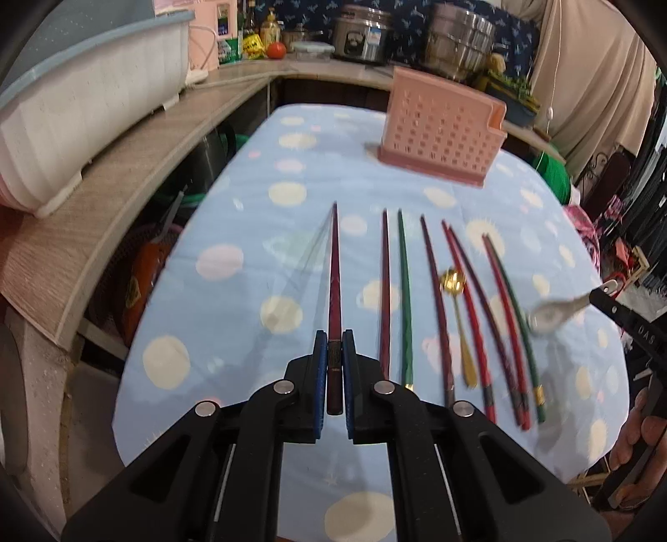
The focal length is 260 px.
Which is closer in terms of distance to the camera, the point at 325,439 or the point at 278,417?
the point at 278,417

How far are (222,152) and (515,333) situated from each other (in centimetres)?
72.9

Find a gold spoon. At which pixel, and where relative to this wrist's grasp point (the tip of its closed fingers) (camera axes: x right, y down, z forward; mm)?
(458, 324), offset (117, 16, 87)

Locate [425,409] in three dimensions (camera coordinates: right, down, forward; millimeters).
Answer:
(27, 41, 64)

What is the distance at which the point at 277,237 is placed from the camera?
25.4 cm

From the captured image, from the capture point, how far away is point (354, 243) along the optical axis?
26.0 cm

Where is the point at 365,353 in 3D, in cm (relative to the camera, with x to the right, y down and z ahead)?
(2.5, 6.6, 19.6)

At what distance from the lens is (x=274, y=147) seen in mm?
360

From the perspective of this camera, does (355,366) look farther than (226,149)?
No

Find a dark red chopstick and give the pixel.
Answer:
(334, 284)

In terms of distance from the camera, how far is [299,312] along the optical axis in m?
0.210

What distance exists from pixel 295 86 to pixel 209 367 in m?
0.873

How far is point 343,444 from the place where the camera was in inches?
6.03

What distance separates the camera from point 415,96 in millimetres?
268

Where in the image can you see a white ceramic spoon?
[554, 314]

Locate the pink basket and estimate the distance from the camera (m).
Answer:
(442, 134), 0.303 m

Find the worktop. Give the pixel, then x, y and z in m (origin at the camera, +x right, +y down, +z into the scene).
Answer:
(233, 300), at (-0.088, 0.026, 0.209)

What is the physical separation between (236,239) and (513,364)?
309mm

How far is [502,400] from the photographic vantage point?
0.175 metres

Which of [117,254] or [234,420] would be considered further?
[117,254]

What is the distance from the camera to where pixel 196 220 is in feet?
0.845

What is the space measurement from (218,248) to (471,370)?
265mm
